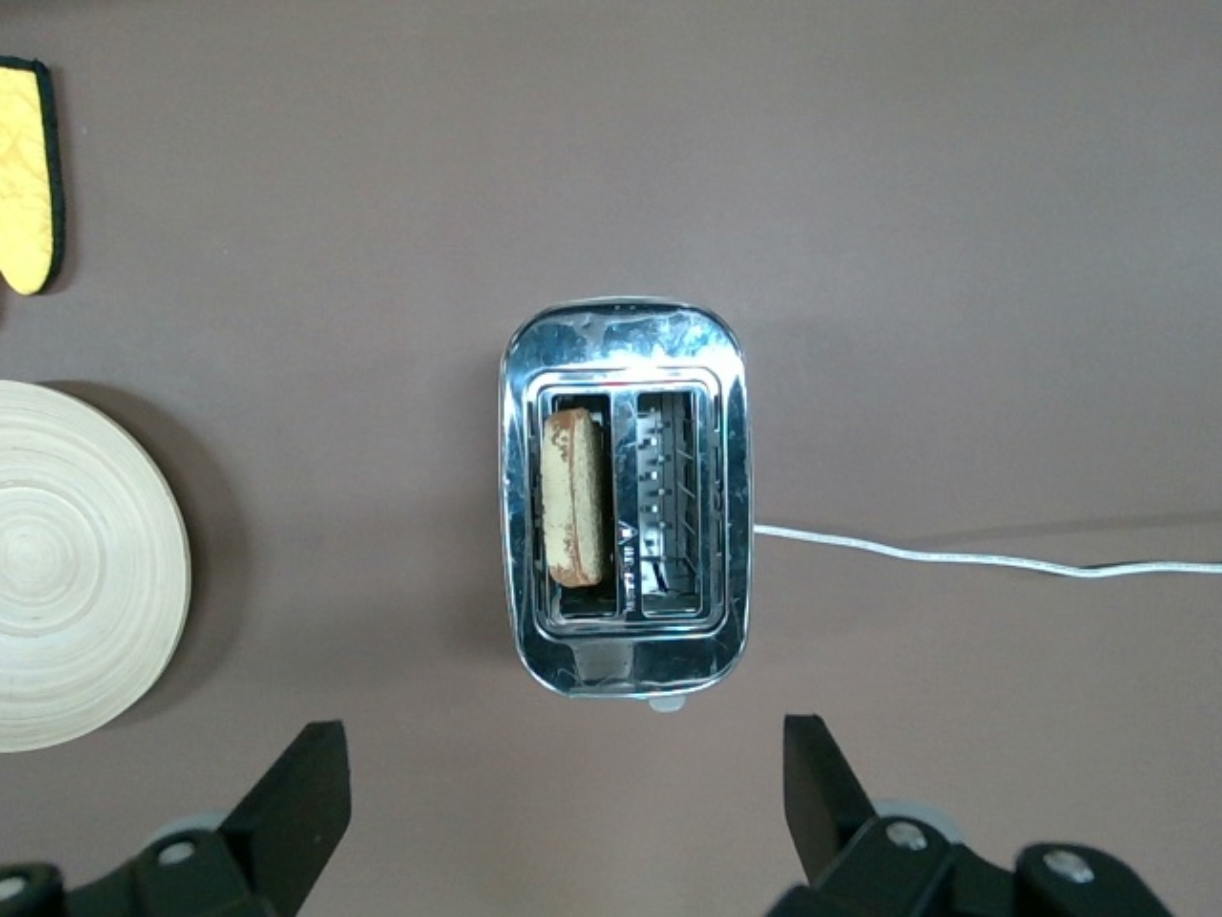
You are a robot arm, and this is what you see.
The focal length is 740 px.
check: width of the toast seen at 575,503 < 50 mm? Yep
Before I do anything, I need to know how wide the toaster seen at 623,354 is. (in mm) 155 mm
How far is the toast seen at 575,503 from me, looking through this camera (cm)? 44.6 cm
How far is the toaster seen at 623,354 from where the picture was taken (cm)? 44.1 cm
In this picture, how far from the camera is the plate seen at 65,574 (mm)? 597 mm
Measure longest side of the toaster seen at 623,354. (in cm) 24.8 cm
